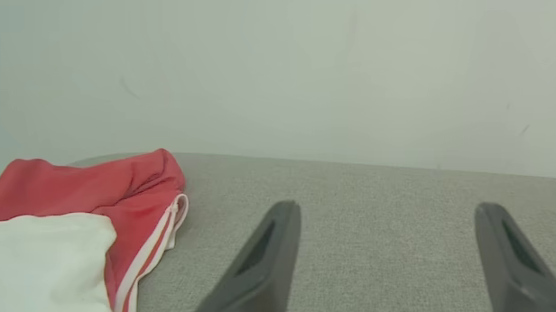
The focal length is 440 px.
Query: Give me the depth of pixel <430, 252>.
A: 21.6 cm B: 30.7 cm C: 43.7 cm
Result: B: 30.7 cm
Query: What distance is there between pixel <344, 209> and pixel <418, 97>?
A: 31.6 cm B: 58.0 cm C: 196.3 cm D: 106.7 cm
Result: A: 31.6 cm
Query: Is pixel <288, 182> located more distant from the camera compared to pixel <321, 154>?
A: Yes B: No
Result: B: No
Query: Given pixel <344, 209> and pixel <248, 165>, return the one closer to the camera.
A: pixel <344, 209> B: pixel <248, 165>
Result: A: pixel <344, 209>
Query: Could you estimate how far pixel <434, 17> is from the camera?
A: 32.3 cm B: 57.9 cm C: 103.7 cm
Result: B: 57.9 cm
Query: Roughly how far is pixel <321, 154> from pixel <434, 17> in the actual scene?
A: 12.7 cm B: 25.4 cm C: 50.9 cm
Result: B: 25.4 cm
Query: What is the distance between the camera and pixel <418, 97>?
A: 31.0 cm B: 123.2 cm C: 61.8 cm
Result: C: 61.8 cm
